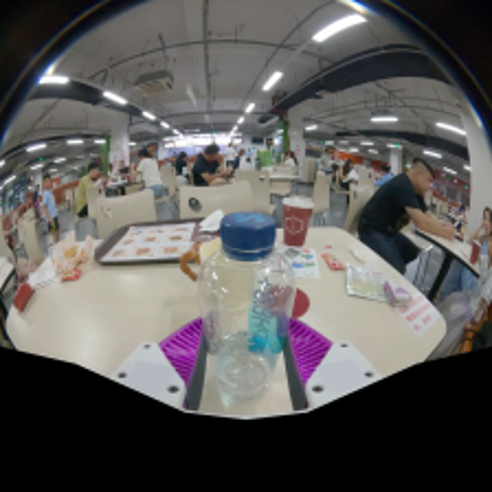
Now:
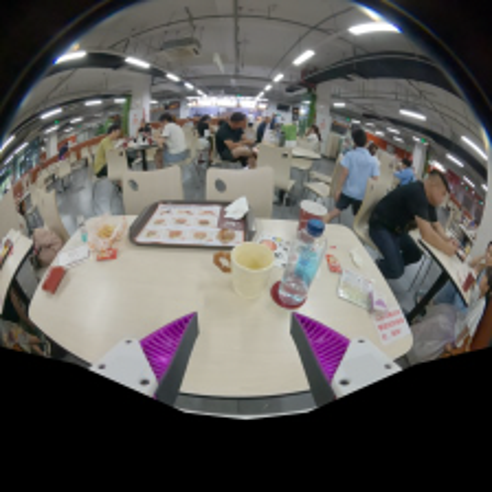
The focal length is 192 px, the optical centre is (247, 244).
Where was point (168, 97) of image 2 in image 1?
[145, 139]
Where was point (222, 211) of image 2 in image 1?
[197, 227]
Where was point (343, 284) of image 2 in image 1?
[351, 280]
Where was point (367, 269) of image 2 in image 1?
[373, 262]
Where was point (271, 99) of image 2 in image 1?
[245, 133]
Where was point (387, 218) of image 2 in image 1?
[377, 220]
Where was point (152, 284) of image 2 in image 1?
[112, 302]
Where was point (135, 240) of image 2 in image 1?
[100, 260]
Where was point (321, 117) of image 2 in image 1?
[295, 143]
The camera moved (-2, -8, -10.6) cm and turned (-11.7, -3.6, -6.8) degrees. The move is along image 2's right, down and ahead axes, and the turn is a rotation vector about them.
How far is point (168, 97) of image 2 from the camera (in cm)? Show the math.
In image 1: (145, 139)
Lens distortion: too large to triangulate
Estimated depth ≈ 516.5 cm
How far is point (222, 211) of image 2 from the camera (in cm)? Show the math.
In image 1: (197, 227)
Lens distortion: small
Corrected for the turn = (197, 227) rotated by (11.7, 3.6, 6.8) degrees = (213, 181)
Parallax in y = 181 - 211 = -30 px
Pixels from centre = 181 - 244 = -63 px
Depth = (focal length · move down - pixels from centre · move ahead) / parallax = (192 · (-8) - (-63) · (-10.6)) / (-30) = (-1536 - 667.8) / (-30) = -2203.8 / (-30) = 73.5 cm
